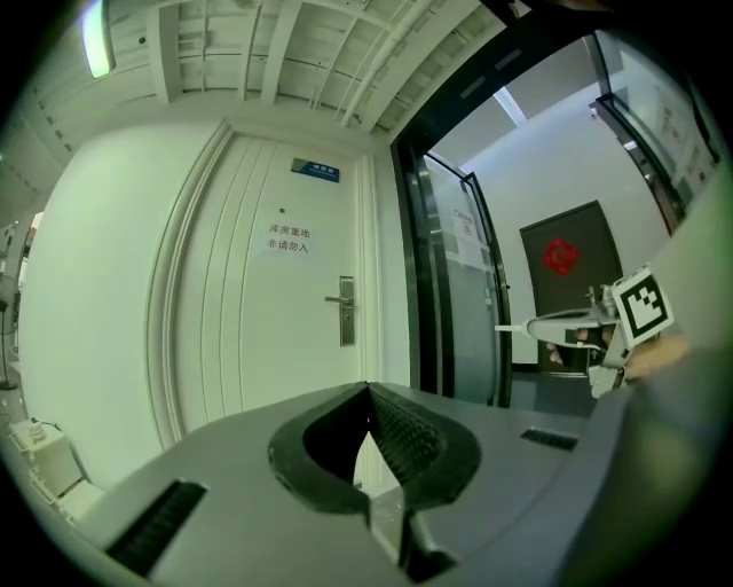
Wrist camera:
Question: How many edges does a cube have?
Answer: Twelve edges

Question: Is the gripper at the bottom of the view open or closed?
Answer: The gripper's fingers look open in the middle, but their tips meet or nearly meet, so it appears closed.

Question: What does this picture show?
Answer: A fisheye view from a gripper facing a closed white door with a metal handle, next to a dark-framed glass doorway where a hand holds a device with a black-and-white marker.

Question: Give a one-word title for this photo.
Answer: Doorway

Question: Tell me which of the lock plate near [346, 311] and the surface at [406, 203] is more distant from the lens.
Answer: surface at [406, 203]

